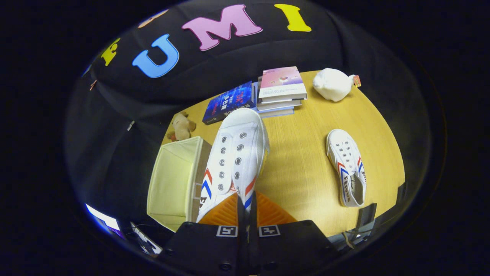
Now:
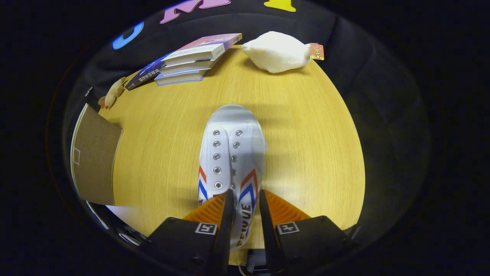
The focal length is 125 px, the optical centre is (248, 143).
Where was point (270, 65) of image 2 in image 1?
[334, 96]
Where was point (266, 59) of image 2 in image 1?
[333, 94]
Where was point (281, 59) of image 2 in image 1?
[341, 93]
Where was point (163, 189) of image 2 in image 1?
[311, 189]
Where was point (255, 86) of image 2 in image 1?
[332, 114]
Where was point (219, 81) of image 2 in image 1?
[308, 113]
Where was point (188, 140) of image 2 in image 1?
[316, 155]
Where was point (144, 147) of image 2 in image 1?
[277, 167]
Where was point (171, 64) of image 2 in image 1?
[268, 101]
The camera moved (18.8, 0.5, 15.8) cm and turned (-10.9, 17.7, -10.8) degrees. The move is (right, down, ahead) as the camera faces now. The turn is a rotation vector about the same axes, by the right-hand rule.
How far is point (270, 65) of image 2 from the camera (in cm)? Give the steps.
Match in image 1: (334, 96)
Lens distortion: too large to triangulate
Depth ≈ 24.5 cm
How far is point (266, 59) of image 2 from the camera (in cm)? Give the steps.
Match in image 1: (333, 94)
Lens distortion: too large to triangulate
Depth ≈ 22.8 cm
